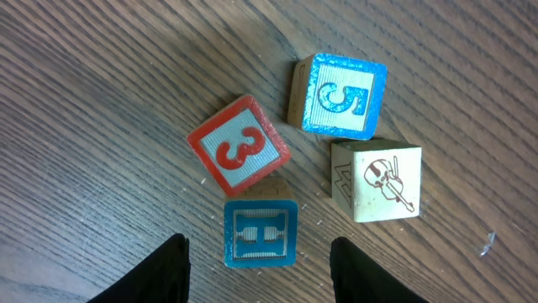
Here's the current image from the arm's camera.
For the jaws to point directly at the cream-white cube @ (376, 173), the camera frame direction is up.
Moving straight along its axis, the tool tip reaches the level of the cream-white cube @ (376, 173) after 1 inch.
According to the wrist camera, the blue cube @ (339, 82) sits relative to the claw's center line at 2 inches up.
In the photo, the blue cube @ (339, 82) is found to the right of the gripper.
